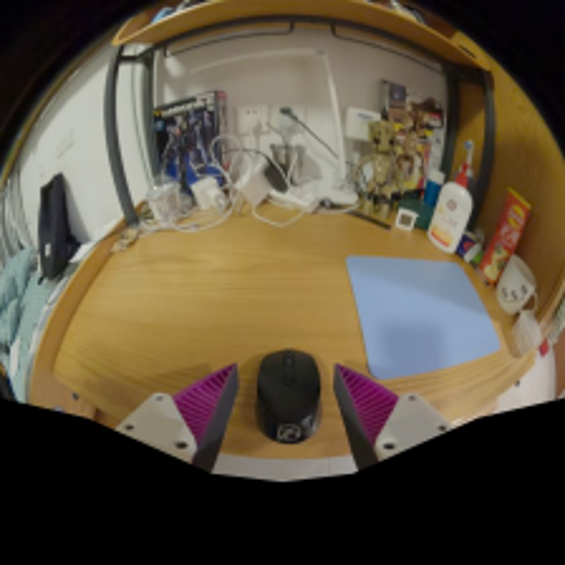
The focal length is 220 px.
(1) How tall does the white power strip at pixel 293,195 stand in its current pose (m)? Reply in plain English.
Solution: Its top is 0.04 meters up.
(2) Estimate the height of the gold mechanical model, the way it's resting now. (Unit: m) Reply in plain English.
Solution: I'd say 0.21 meters.
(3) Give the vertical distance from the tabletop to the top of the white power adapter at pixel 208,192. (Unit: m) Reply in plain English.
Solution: It reaches 0.06 meters.
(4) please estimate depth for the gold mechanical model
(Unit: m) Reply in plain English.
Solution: It's about 0.45 meters away.
